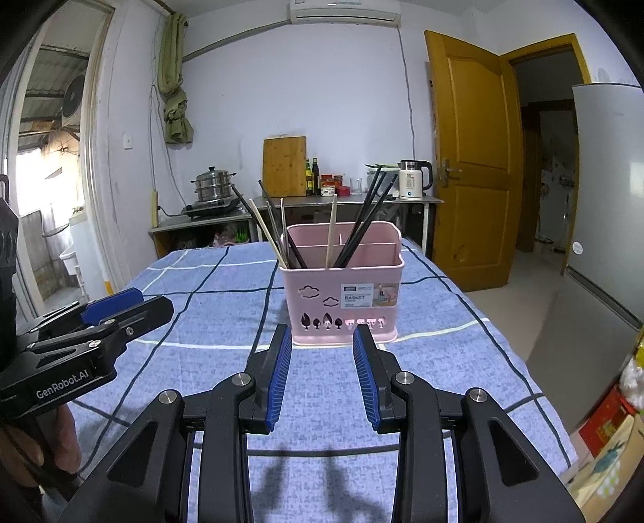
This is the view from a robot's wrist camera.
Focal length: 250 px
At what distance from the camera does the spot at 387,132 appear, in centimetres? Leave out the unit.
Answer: 156
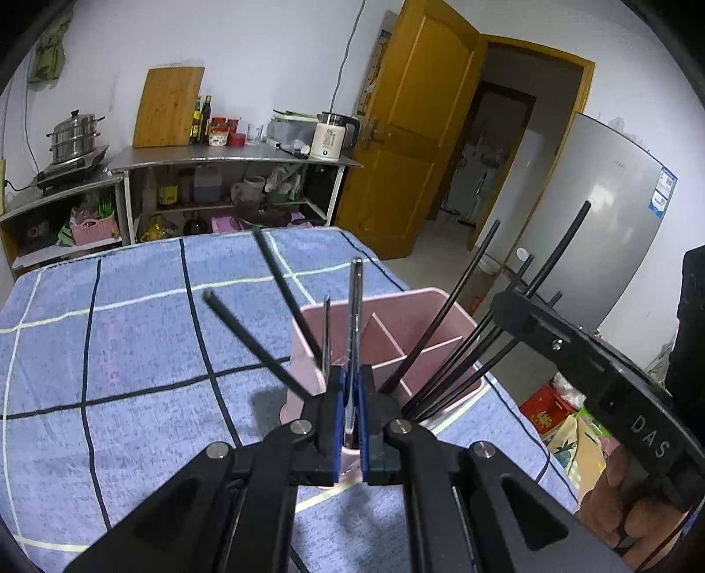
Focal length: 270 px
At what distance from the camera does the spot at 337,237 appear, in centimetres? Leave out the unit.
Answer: 56
